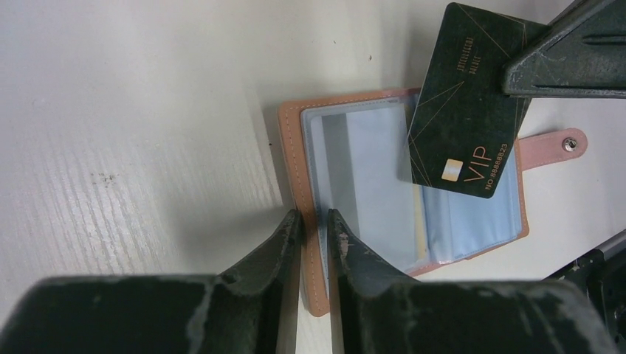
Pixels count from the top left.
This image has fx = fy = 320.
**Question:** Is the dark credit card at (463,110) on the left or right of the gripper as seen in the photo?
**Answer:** The side of the gripper that the dark credit card at (463,110) is on is the right.

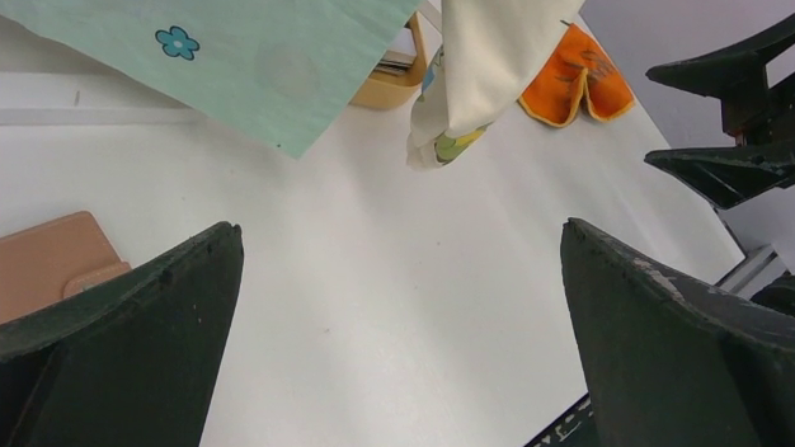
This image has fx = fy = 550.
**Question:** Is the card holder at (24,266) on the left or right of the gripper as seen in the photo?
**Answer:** The side of the gripper that the card holder at (24,266) is on is the left.

